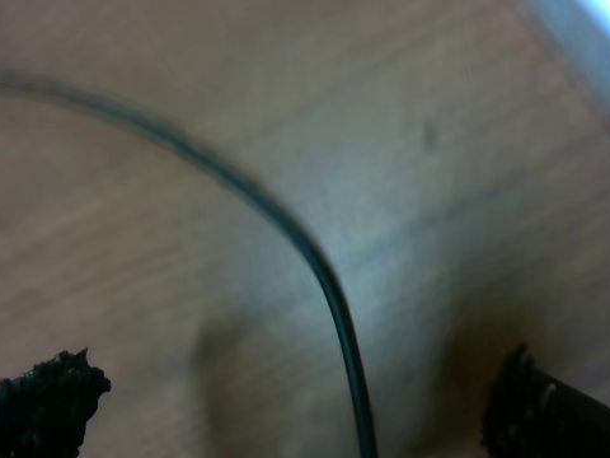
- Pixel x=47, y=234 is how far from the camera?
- about 16.5 centimetres
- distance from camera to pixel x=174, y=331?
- about 14.6 centimetres
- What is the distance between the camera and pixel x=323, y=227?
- about 13.8 centimetres
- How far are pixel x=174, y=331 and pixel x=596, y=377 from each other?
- about 13.1 centimetres
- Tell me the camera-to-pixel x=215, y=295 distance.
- about 14.4 centimetres
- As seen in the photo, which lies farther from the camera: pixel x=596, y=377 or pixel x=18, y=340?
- pixel x=18, y=340
